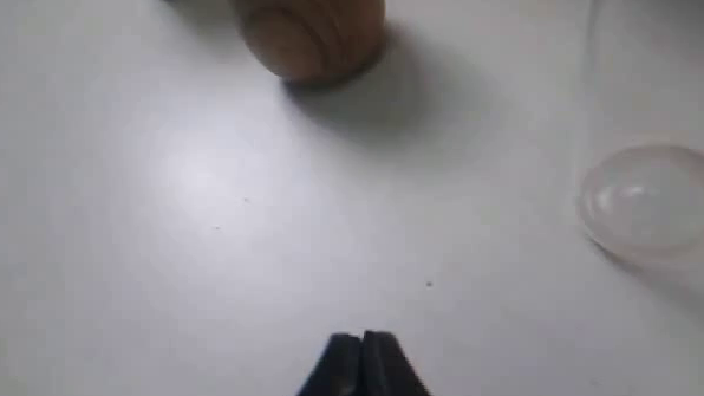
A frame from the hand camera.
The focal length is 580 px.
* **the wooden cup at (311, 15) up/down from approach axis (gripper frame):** up 6.6 centimeters
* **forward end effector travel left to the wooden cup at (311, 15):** 16.9 centimeters
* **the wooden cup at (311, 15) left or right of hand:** left
